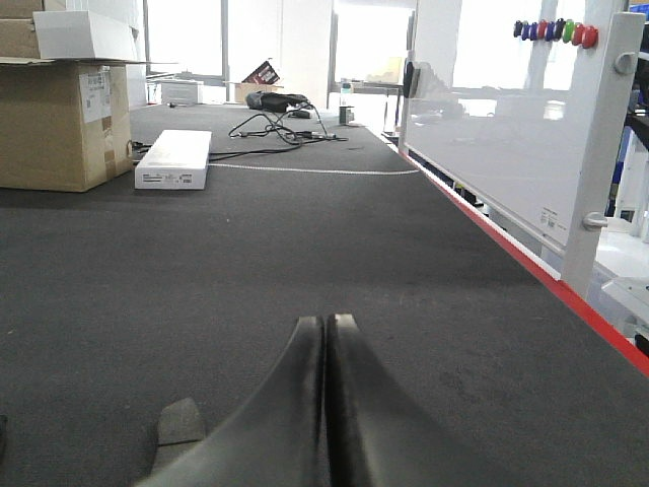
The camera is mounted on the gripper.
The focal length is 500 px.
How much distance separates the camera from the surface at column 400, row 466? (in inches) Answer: Approximately 2.6 in.
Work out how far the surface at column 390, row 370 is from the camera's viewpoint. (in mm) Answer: Approximately 464 mm.
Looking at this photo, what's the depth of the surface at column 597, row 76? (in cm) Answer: Approximately 64.3 cm.
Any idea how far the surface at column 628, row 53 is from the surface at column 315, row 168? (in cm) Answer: Approximately 86.5 cm.
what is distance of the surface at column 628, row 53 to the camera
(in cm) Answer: Approximately 59.5 cm.
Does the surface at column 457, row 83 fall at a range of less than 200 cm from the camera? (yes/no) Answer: Yes.
